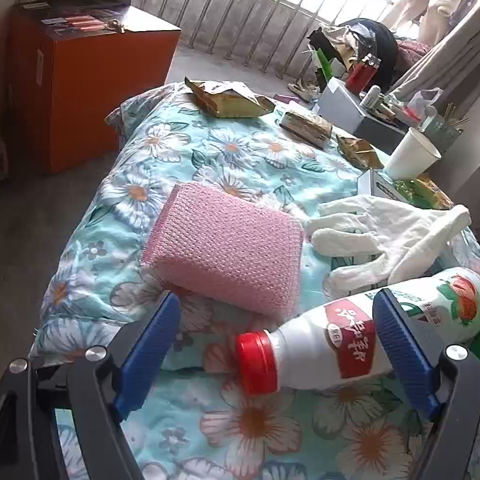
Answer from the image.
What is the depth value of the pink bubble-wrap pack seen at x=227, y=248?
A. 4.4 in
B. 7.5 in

B. 7.5 in

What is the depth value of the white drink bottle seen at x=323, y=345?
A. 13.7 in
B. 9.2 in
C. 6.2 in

C. 6.2 in

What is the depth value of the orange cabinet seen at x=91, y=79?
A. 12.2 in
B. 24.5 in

B. 24.5 in

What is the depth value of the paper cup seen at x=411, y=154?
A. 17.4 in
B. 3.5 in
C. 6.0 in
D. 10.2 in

A. 17.4 in

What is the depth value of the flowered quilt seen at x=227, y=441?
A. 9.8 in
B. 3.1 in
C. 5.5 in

C. 5.5 in

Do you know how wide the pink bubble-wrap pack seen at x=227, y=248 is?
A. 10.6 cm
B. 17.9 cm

A. 10.6 cm

